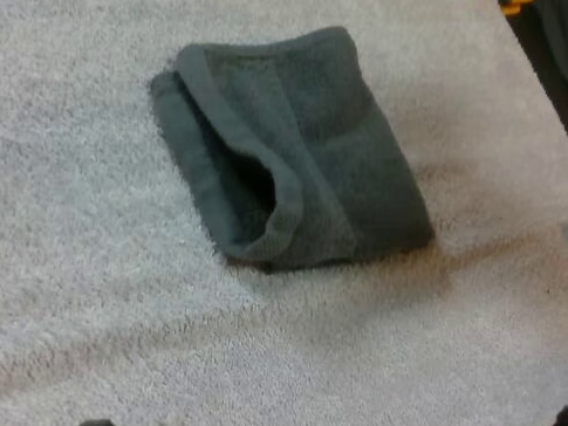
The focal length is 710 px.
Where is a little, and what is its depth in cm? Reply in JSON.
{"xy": [298, 145], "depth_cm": 41.8}
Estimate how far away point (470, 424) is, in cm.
43.9
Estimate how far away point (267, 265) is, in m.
0.396
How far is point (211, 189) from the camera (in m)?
0.382
